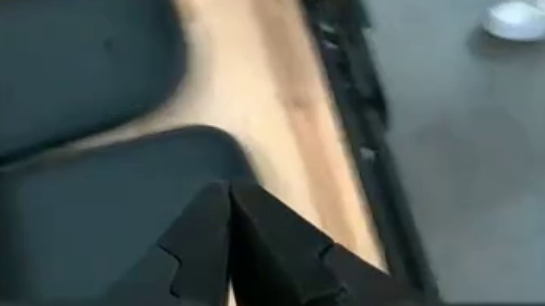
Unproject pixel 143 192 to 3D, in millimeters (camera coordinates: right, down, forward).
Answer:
(-59, 18, 229)

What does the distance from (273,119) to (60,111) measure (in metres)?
0.11

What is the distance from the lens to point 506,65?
1292 mm

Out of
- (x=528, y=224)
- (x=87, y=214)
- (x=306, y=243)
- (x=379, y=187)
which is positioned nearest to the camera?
(x=306, y=243)

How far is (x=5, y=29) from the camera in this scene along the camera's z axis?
0.24m

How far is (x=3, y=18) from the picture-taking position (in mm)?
242

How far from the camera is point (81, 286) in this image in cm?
21.9

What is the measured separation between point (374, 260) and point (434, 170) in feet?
3.28

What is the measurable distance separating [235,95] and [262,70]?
0.02 m

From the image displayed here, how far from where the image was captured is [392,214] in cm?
27.7

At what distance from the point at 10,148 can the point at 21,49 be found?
51 millimetres

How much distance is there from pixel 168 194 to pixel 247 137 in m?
0.06

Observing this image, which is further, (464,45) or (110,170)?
(464,45)

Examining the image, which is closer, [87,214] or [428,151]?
[87,214]

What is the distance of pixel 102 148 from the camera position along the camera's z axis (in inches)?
9.17

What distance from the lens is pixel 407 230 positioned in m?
0.28

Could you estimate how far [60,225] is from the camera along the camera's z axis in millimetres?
221

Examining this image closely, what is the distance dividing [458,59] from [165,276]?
52.21 inches

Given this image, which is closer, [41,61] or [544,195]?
[41,61]

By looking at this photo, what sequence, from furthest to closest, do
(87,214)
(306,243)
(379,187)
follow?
(379,187)
(87,214)
(306,243)

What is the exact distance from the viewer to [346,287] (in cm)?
6.5

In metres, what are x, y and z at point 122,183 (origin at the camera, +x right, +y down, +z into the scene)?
(-0.069, 0.014, 0.229)

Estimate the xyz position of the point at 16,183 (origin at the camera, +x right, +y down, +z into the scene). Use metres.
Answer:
(-0.118, 0.014, 0.222)
